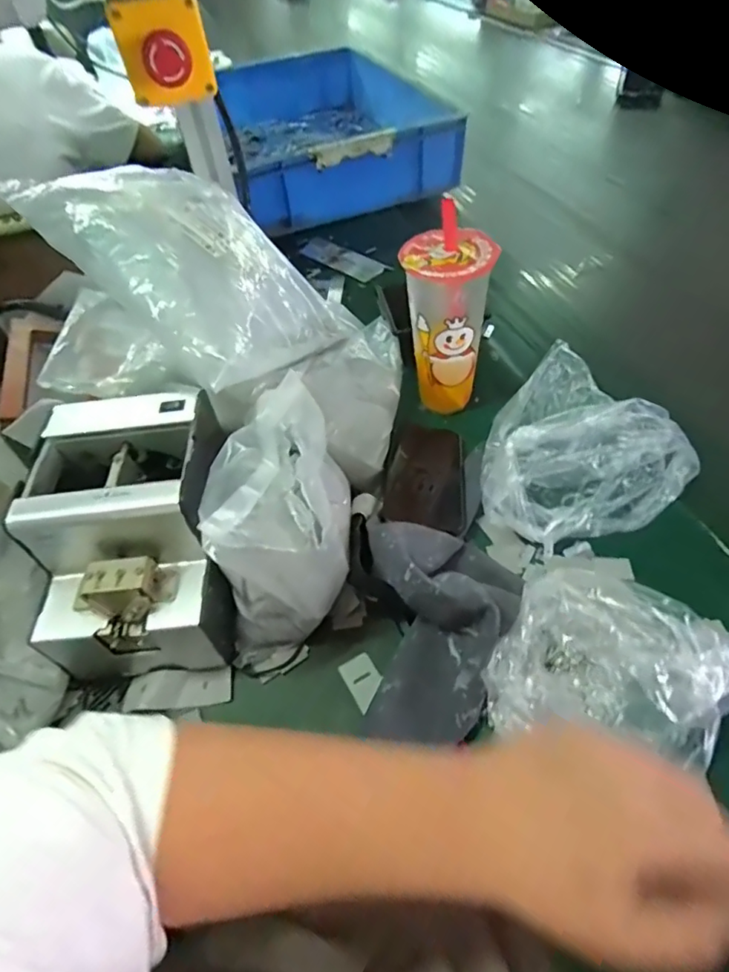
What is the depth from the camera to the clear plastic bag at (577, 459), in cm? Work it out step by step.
Edges: (501, 409), (658, 515)
Real size across the line of sight: about 17.8 cm
Size in pixels = sqrt((658 - 501)^2 + (515 - 409)^2) = 189 px
Focal length: about 550 px
Distance = focal length * real size / size in pixels = 550 * 17.8 / 189 = 51.8 cm
